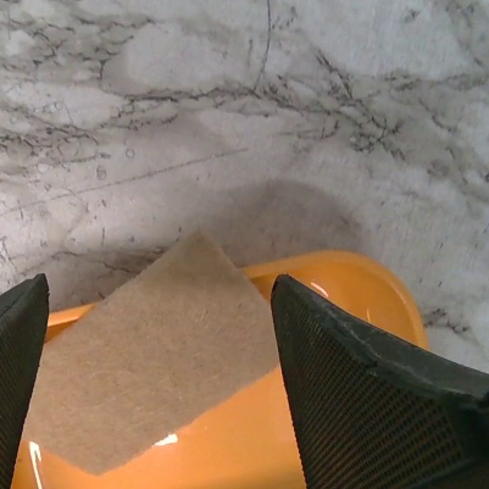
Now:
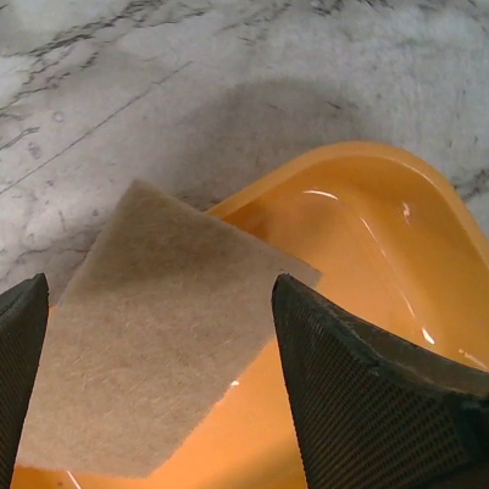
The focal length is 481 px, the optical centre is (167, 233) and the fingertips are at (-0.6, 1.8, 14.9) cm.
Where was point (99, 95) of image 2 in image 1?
[168, 148]
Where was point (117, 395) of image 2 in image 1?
[112, 393]
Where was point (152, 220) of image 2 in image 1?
[201, 263]
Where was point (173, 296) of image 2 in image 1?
[191, 326]
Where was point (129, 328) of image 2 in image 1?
[148, 340]
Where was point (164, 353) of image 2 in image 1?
[163, 369]
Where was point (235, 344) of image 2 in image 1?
[218, 381]
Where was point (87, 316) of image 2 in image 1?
[122, 318]
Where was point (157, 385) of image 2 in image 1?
[145, 396]
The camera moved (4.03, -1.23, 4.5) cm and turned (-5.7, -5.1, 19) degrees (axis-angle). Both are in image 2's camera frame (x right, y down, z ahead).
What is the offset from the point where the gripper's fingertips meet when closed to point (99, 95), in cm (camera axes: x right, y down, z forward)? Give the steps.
Match in image 1: (168, 148)
Lens distortion: small
Corrected for the turn = (168, 148) rotated by (5.7, 5.1, -19) degrees = (174, 96)
Parallax in x = 174 - 99 = 75 px
Pixels from centre = 174 - 167 = 7 px
Depth = (focal length × move right - pixels from centre × move ahead) / parallax = (481 × 4.03 - 7 × 4.5) / 75 = (1938.43 - 31.5) / 75 = 1906.93 / 75 = 25.4 cm
Right of the camera = (x - centre x) × depth / focal length = (99 - 167) × 25.4 / 481 = -3.6 cm
Down from the camera = (y - centre y) × depth / focal length = (95 - 233) × 25.4 / 481 = -7.3 cm
From the fingertips = (right, down, depth) - fingertips = (-3.6, -7.3, 25.4) - (-0.6, 1.8, 14.9) = (-3.0, -9.1, 10.5) cm
Is that point where the fingertips would close? no
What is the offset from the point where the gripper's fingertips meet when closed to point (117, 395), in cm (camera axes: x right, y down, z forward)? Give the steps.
Match in image 1: (112, 393)
Lens distortion: small
Corrected for the turn = (112, 393) rotated by (5.7, 5.1, -19) degrees = (201, 344)
Parallax in x = 201 - 117 = 84 px
Pixels from centre = 201 - 167 = 34 px
Depth = (focal length × move right - pixels from centre × move ahead) / parallax = (481 × 4.03 - 34 × 4.5) / 84 = (1938.43 - 153) / 84 = 1785.43 / 84 = 21.3 cm
Right of the camera = (x - centre x) × depth / focal length = (117 - 167) × 21.3 / 481 = -2.2 cm
Down from the camera = (y - centre y) × depth / focal length = (395 - 233) × 21.3 / 481 = 7.2 cm
From the fingertips = (right, down, depth) - fingertips = (-2.2, 7.2, 21.3) - (-0.6, 1.8, 14.9) = (-1.6, 5.4, 6.4) cm
Is that point where the fingertips would close? no
